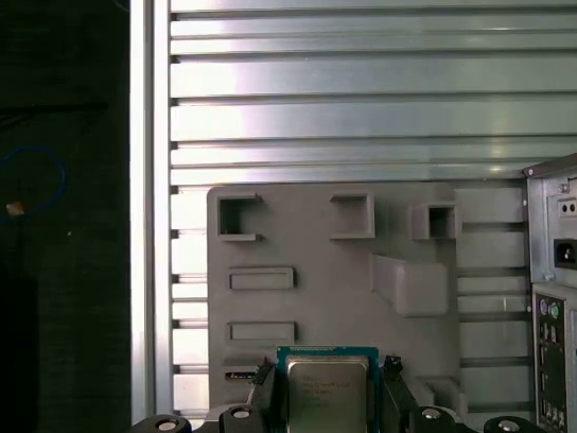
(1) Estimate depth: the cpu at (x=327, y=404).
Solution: 0.151 metres, roughly.
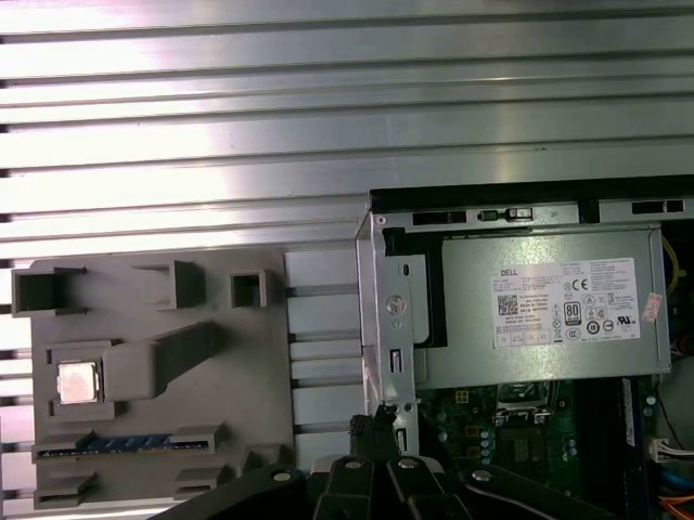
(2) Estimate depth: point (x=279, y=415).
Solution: 0.369 metres, roughly.
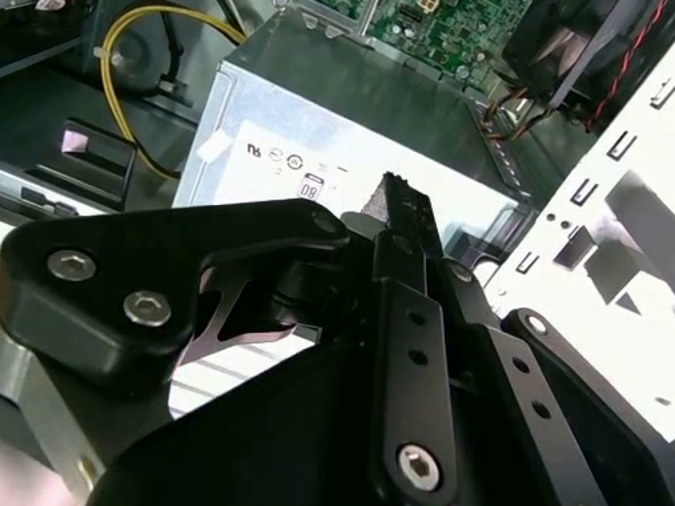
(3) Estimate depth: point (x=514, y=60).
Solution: 0.257 metres, roughly.
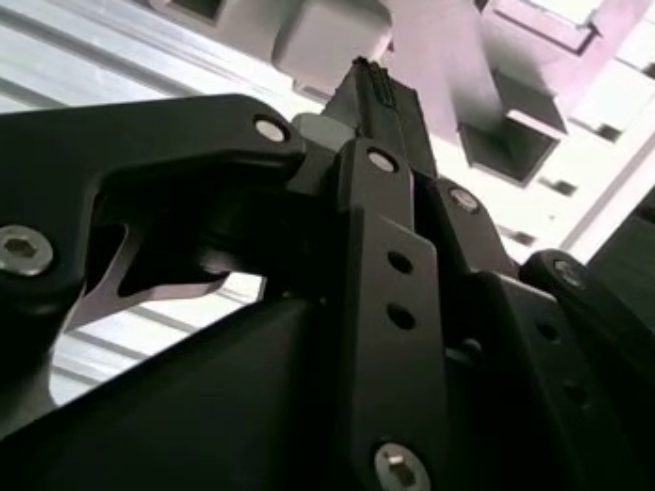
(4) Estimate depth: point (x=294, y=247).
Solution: 0.118 metres, roughly.
